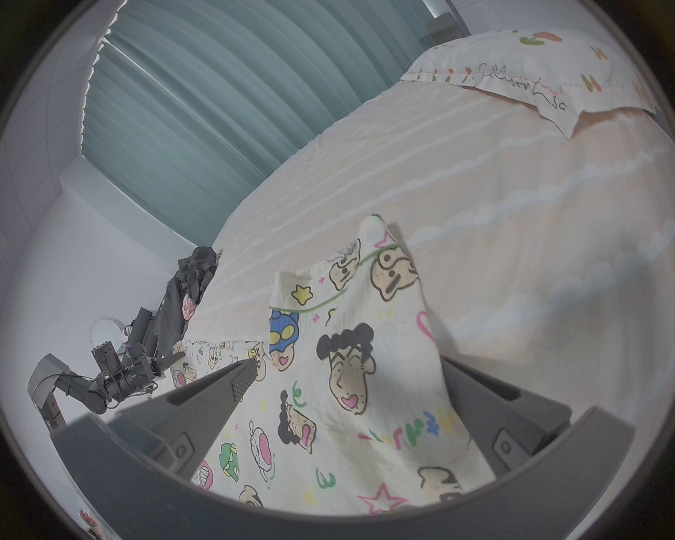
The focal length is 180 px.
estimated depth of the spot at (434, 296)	4.2 inches
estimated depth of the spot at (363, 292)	5.2 inches
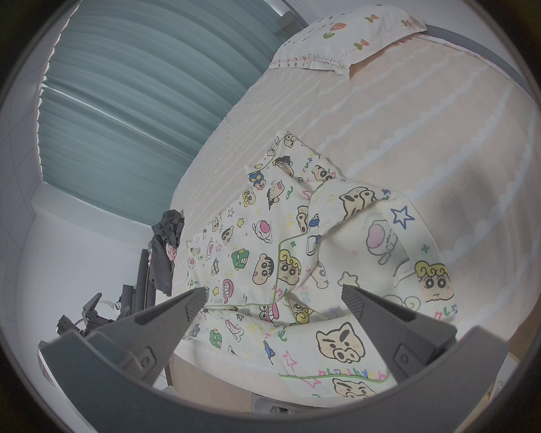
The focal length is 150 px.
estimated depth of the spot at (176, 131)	48.2 inches
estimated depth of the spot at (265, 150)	14.4 inches
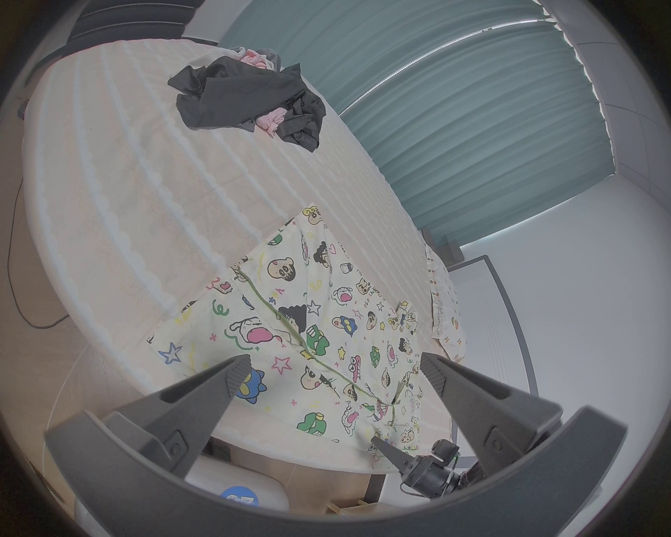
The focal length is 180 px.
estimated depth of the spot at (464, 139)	41.5 inches
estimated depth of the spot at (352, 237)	18.9 inches
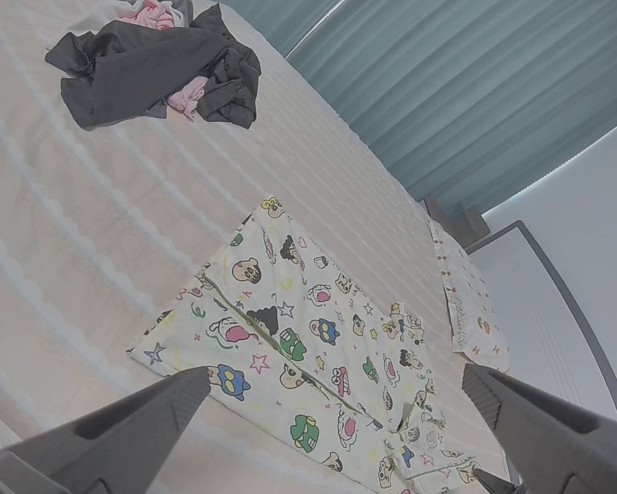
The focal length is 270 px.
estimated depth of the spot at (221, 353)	11.2 inches
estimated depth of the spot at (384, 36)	48.2 inches
